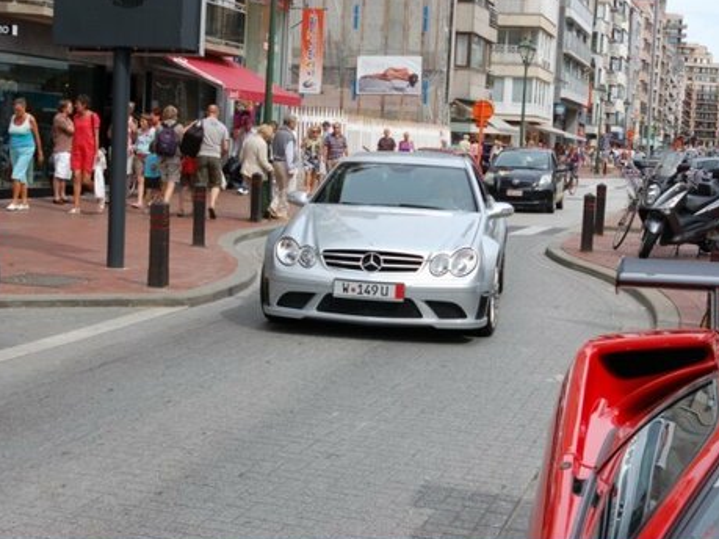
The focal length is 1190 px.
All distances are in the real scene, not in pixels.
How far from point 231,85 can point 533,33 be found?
169ft

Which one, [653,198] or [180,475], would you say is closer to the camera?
[180,475]

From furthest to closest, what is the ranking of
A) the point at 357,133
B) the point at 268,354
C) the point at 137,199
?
the point at 357,133 > the point at 137,199 > the point at 268,354

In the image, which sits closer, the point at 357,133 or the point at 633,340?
the point at 633,340

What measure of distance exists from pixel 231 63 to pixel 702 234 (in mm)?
19036

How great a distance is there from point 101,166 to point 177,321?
11.4 m

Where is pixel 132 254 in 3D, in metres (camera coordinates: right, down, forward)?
(-2.80, -0.18, 14.73)

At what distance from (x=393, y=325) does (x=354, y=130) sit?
31870mm

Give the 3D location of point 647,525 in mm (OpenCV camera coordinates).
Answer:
(549, 488, 2256)

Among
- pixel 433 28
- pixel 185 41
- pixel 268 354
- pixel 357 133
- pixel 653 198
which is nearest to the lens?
pixel 268 354

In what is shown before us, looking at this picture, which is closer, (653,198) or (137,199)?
(653,198)

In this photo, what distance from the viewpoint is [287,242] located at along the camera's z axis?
9.96 meters

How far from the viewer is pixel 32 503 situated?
5188 millimetres

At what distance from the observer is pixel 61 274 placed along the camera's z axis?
41.4ft

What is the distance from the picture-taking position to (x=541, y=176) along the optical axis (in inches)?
1176

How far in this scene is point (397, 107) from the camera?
6025 centimetres

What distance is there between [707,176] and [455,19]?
150 feet

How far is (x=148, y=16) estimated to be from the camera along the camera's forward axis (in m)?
12.6

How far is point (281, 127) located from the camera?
75.1 feet

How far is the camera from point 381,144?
3271cm

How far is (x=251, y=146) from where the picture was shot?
21.6 meters

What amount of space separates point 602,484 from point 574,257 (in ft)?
47.8

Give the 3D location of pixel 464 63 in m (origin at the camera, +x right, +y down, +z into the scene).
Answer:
(5.60, -11.00, 63.42)
